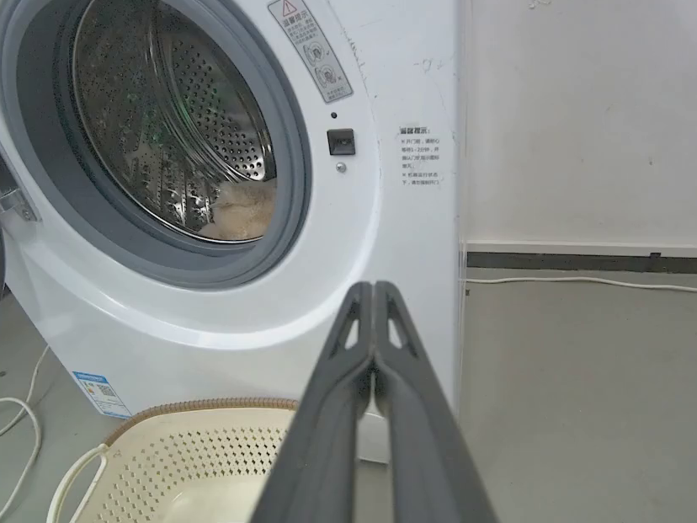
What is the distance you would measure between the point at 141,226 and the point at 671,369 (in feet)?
2.805

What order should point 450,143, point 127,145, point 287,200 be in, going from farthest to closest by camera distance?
point 127,145, point 287,200, point 450,143

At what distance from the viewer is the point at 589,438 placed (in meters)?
0.593

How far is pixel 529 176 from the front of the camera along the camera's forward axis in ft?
2.724

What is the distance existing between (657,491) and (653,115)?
2.005 feet

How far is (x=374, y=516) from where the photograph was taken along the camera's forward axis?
1.732 feet

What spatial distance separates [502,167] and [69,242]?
0.753 metres

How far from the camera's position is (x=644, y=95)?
696 millimetres

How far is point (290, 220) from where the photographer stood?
0.406m

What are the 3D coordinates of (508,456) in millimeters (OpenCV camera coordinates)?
(235, 288, 591)

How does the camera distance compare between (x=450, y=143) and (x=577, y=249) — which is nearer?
(x=450, y=143)

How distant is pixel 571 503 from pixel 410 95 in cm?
55.5

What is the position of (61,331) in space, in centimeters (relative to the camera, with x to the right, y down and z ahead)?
(-41.6, 10.1, 60.1)

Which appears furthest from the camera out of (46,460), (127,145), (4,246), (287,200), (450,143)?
(46,460)

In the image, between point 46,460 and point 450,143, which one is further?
point 46,460

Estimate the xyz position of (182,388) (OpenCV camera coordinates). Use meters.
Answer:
(-0.242, 0.184, 0.601)

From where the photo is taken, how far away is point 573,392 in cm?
66.0

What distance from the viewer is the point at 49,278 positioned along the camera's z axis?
536 mm

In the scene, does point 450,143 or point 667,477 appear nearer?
point 450,143

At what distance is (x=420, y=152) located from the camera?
1.037 feet

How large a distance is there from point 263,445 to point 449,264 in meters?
0.392

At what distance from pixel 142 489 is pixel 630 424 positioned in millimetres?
714

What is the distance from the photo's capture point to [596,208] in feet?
2.706
